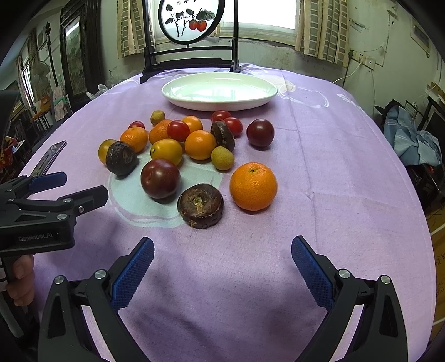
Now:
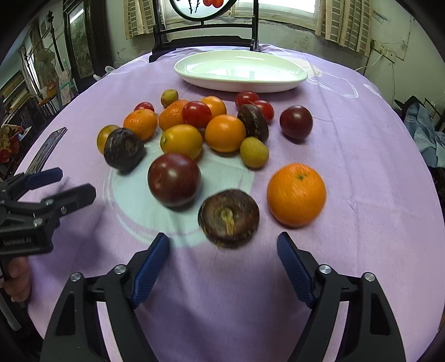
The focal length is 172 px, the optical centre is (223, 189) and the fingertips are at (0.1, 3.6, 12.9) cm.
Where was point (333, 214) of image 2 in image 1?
[290, 203]
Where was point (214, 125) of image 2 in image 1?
[191, 139]
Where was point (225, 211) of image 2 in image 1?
[196, 199]
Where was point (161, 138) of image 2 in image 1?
[151, 149]
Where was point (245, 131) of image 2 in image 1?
[215, 142]
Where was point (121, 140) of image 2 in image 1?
[120, 150]
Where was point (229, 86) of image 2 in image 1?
[206, 107]
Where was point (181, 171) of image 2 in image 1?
[165, 171]
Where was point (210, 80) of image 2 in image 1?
[191, 102]
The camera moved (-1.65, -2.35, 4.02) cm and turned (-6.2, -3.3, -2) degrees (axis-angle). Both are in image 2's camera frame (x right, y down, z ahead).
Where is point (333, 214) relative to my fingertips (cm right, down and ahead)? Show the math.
Same point in image 1: (290, 203)
Lens distortion: too large to triangulate
Depth by eye ≈ 12.7 cm
Right of the camera ≈ 9.6 cm
Down from the camera ≈ 2.2 cm
Offset = (right, down, depth) - fingertips = (9.6, 2.2, 12.7) - (0.1, 3.6, 12.9) = (9.5, -1.4, -0.2) cm
Between the fingers? no
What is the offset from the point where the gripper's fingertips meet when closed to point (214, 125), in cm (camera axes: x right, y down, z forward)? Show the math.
Same point in image 1: (191, 139)
Lens distortion: too large to triangulate
Depth by eye ≈ 14.9 cm
Right of the camera ≈ -0.8 cm
Down from the camera ≈ -5.8 cm
Offset = (right, down, depth) - fingertips = (-0.8, -5.8, 14.9) - (0.1, 3.6, 12.9) = (-0.9, -9.4, 2.0) cm
Between the fingers? no
